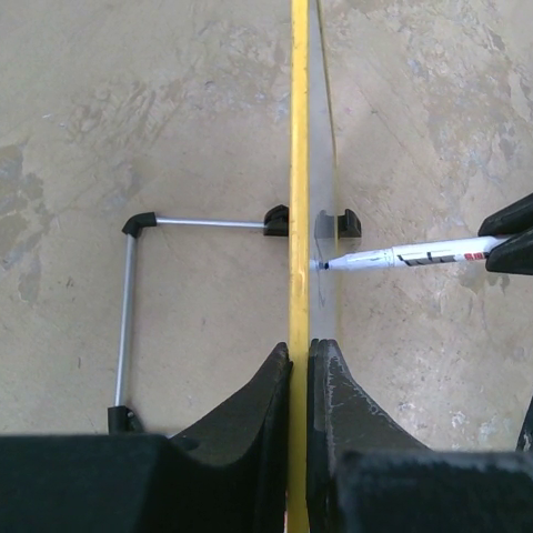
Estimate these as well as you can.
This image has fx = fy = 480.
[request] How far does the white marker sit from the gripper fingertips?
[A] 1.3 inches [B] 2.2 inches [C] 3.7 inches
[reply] C
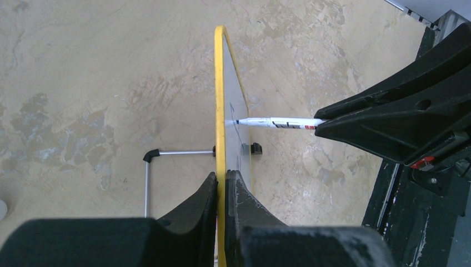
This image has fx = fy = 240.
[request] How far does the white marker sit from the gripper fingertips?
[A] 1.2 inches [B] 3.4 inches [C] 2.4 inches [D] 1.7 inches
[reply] B
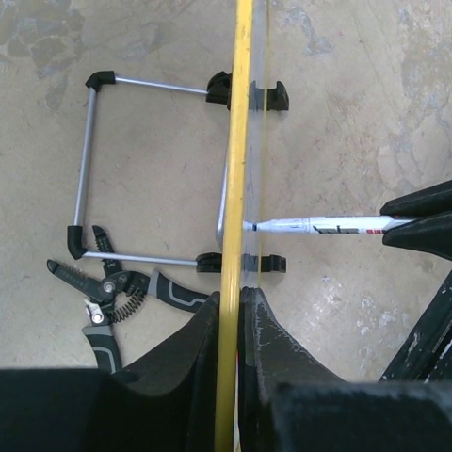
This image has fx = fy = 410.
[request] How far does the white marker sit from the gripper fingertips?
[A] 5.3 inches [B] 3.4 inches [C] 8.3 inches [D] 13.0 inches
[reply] B
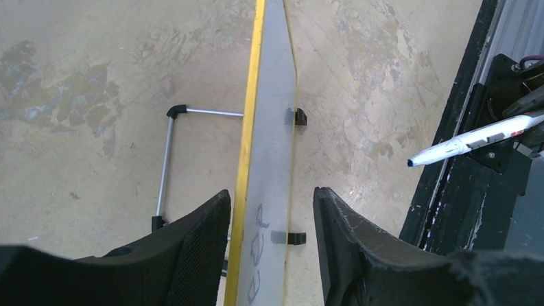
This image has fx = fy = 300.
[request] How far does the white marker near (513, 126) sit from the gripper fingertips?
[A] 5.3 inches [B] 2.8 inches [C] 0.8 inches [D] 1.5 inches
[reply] A
